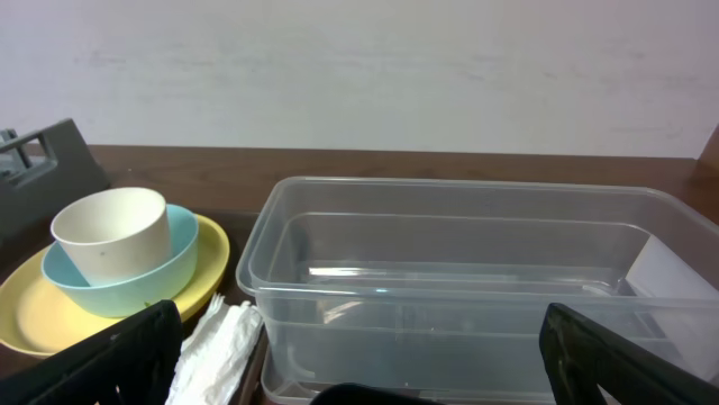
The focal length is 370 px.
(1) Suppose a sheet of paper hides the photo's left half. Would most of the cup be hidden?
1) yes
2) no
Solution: 1
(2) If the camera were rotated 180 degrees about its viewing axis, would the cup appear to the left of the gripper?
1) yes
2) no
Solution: 2
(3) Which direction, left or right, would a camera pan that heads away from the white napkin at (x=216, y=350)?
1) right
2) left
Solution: 1
